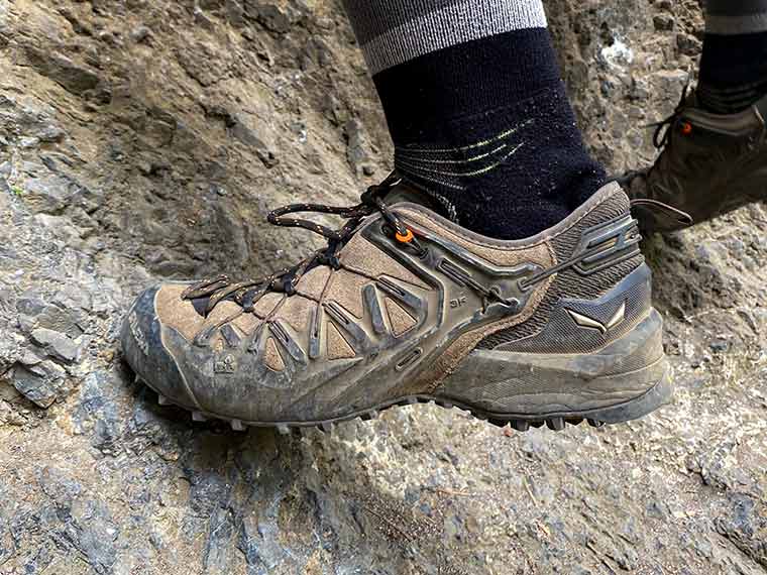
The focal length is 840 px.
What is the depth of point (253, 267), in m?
0.600
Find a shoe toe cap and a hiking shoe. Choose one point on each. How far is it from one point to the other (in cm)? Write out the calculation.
Shoe toe cap: at (152, 350), depth ≈ 45.7 cm
Hiking shoe: at (417, 325), depth ≈ 45.3 cm
Gap across the image ≈ 14.5 cm
Depth gap = 45.7 - 45.3 = 0.4 cm
Total distance = sqrt(gap across the image^2 + depth gap^2) = sqrt(14.5^2 + 0.4^2) = 14.5 cm
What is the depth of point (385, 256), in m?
0.459
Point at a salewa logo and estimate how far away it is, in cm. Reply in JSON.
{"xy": [597, 323], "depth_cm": 45.7}
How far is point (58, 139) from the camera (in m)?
0.546
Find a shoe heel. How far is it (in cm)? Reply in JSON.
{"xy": [569, 380], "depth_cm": 46.1}
